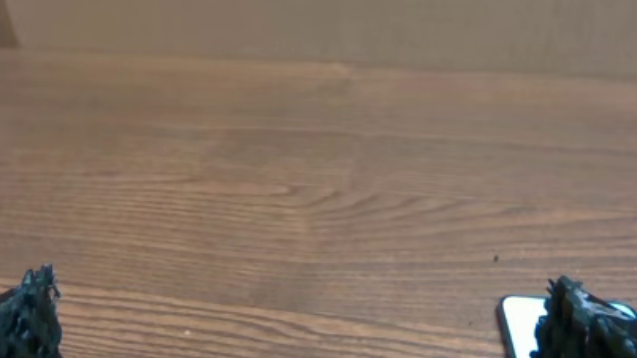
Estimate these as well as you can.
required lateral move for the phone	Right
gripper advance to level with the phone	15.0 centimetres
